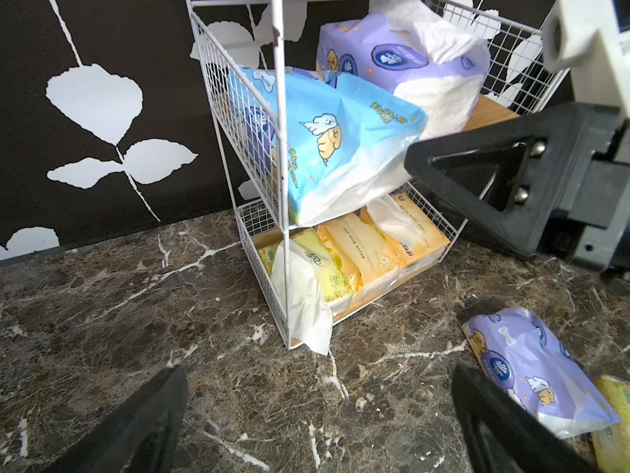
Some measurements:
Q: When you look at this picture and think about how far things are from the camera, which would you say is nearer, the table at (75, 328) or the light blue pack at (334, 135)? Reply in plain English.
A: The light blue pack, I think.
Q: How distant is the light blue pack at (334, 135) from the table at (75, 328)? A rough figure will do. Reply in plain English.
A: It comes to 17 inches.
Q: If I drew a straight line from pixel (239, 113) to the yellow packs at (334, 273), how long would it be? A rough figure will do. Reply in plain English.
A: Approximately 9 inches.
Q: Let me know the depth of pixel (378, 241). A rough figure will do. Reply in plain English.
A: 16 inches, roughly.
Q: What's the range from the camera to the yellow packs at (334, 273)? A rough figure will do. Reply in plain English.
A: It's about 14 inches away.
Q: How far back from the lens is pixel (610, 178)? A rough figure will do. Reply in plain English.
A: Estimated at 4 inches.
